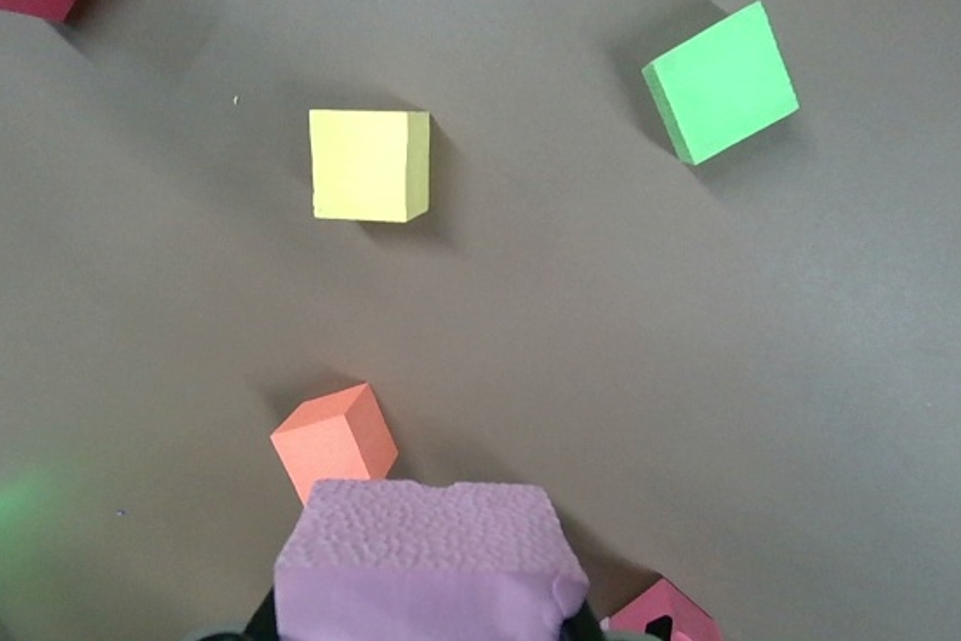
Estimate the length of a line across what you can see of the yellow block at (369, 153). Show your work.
Physical size ~ 6.4 cm
Edges: (369, 110), (369, 221)
Size in pixels = 221 - 110 = 111 px
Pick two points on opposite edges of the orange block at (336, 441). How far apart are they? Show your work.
Physical size ~ 8.1 cm
Edges: (280, 460), (386, 426)
Size in pixels = sqrt((386 - 280)**2 + (460 - 426)**2) = 111 px
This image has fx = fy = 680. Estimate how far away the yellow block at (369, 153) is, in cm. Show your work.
Depth = focal length * physical size / size in pixels = 680 * 6.4 / 111 = 39.2 cm
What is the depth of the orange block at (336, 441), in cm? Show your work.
Depth = focal length * physical size / size in pixels = 680 * 8.1 / 111 = 49.6 cm
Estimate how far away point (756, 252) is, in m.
0.44
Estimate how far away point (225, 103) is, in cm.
46.1
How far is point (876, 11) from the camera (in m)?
0.38
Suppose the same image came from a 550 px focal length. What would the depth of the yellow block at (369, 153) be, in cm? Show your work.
Depth = focal length * physical size / size in pixels = 550 * 6.4 / 111 = 31.7 cm
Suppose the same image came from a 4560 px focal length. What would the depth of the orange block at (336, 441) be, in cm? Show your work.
Depth = focal length * physical size / size in pixels = 4560 * 8.1 / 111 = 332.8 cm
